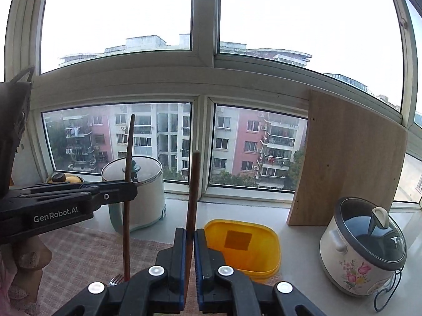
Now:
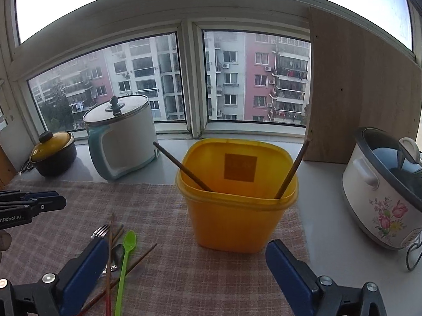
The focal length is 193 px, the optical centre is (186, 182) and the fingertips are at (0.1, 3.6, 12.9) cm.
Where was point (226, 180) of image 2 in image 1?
[225, 248]
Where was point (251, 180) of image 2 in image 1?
[245, 249]
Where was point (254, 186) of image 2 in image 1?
[247, 253]
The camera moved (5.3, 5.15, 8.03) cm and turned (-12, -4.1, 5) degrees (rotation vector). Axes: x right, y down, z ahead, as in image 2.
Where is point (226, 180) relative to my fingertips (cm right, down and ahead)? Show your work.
Match in image 1: (225, 248)
Lens distortion: too large to triangulate
Depth by eye ≈ 31.3 cm
Right of the camera = (x - centre x) × depth / focal length = (226 - 186) × 31.3 / 193 = 6.5 cm
Down from the camera = (y - centre y) × depth / focal length = (180 - 182) × 31.3 / 193 = -0.3 cm
Offset = (right, down, depth) - fingertips = (6.5, -0.3, 31.3) - (0.1, 3.6, 12.9) = (6.4, -3.9, 18.4) cm
If I closed now, would that point be between the fingertips? no
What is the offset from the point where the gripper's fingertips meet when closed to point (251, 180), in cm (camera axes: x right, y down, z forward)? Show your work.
Match in image 1: (245, 249)
Lens distortion: too large to triangulate
Depth by eye ≈ 30.1 cm
Right of the camera ≈ 10.6 cm
Down from the camera ≈ -0.4 cm
Offset = (right, down, depth) - fingertips = (10.6, -0.4, 30.1) - (0.1, 3.6, 12.9) = (10.5, -4.0, 17.2) cm
If I closed now, would that point be between the fingertips? no
